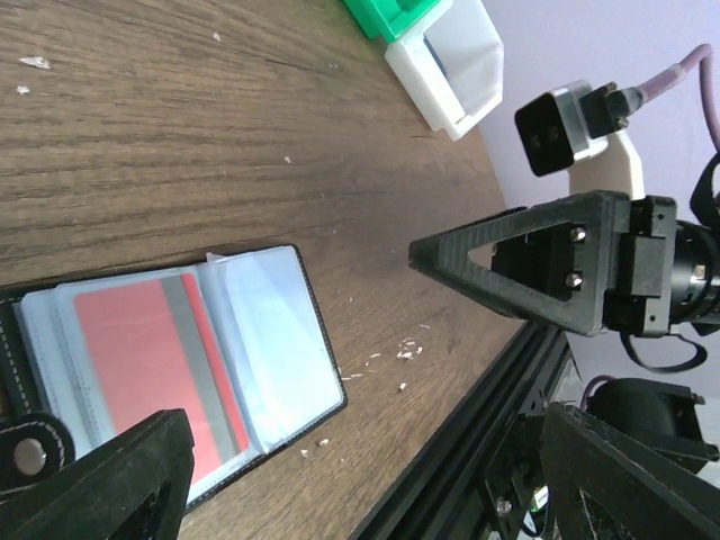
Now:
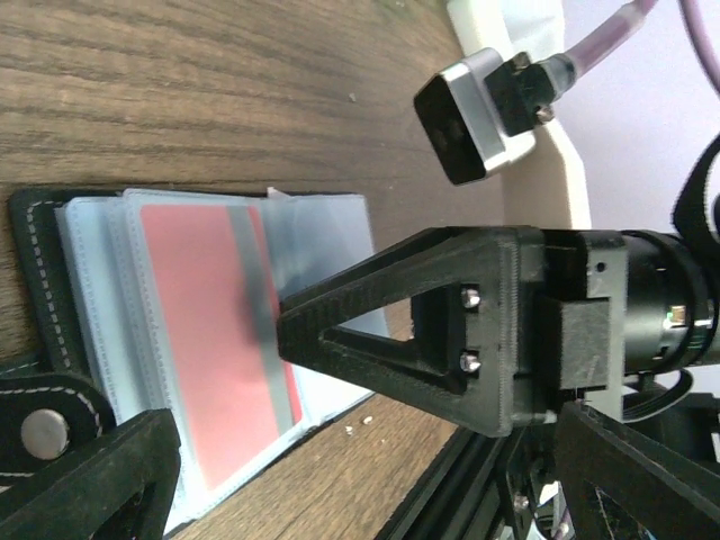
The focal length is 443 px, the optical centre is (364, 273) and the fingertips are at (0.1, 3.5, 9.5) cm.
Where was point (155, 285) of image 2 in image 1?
[89, 356]
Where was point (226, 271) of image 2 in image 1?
[164, 333]
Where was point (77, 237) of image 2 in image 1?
[30, 323]
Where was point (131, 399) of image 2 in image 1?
[81, 444]
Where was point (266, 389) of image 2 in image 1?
[206, 426]
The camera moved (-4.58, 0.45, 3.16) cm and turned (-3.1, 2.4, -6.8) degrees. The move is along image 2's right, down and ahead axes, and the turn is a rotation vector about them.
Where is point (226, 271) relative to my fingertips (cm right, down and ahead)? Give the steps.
Match in image 1: (164, 333)
Lens distortion: small
Corrected for the turn = (164, 333) rotated by (3.1, -2.4, 6.8) degrees = (138, 284)
Shift in x = 138 - 226 = -88 px
Pixels from centre = 138 - 364 = -226 px
Depth = (focal length * move right - pixels from centre * move ahead) / shift = (443 * (-4.58) - (-226) * 3.16) / (-88) = (-2028.94 - (-714.16)) / (-88) = -1314.78 / (-88) = 14.9 cm
Right of the camera = (x - centre x) * depth / focal length = (226 - 364) * 14.9 / 443 = -4.6 cm
Down from the camera = (y - centre y) * depth / focal length = (271 - 273) * 14.9 / 443 = -0.1 cm
From the fingertips = (right, down, depth) - fingertips = (-4.6, -0.1, 14.9) - (0.1, 3.5, 9.5) = (-4.7, -3.6, 5.4) cm
Would closing now pinch that exact spot? no
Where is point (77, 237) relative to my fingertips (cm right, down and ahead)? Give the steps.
Match in image 1: (30, 323)
Lens distortion: small
Corrected for the turn = (30, 323) rotated by (3.1, -2.4, 6.8) degrees = (-2, 258)
Shift in x = -2 - 77 = -79 px
Pixels from centre = -2 - 364 = -366 px
Depth = (focal length * move right - pixels from centre * move ahead) / shift = (443 * (-4.58) - (-366) * 3.16) / (-79) = (-2028.94 - (-1156.56)) / (-79) = -872.38 / (-79) = 11.0 cm
Right of the camera = (x - centre x) * depth / focal length = (77 - 364) * 11.0 / 443 = -7.1 cm
Down from the camera = (y - centre y) * depth / focal length = (237 - 273) * 11.0 / 443 = -0.9 cm
From the fingertips = (right, down, depth) - fingertips = (-7.1, -0.9, 11.0) - (0.1, 3.5, 9.5) = (-7.2, -4.4, 1.5) cm
Would closing now pinch that exact spot? no
